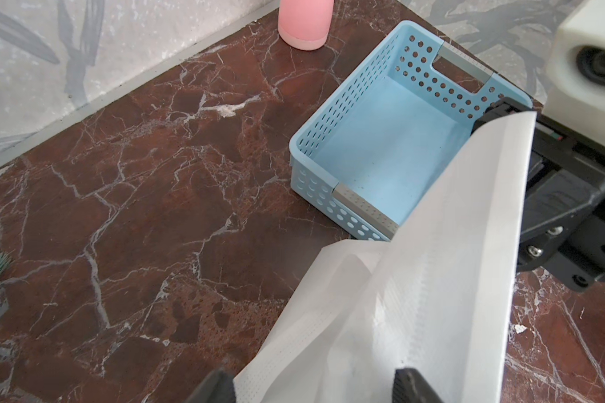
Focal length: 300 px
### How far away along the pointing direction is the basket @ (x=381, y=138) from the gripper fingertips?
37.8 cm

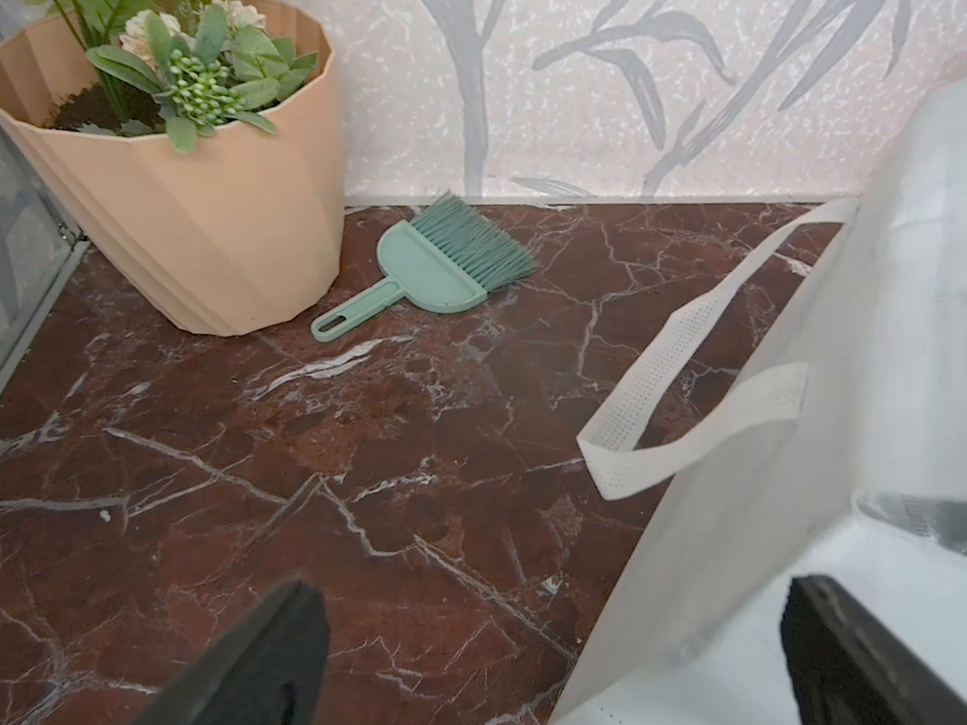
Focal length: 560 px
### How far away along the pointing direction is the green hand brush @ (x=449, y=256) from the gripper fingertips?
41.2 cm

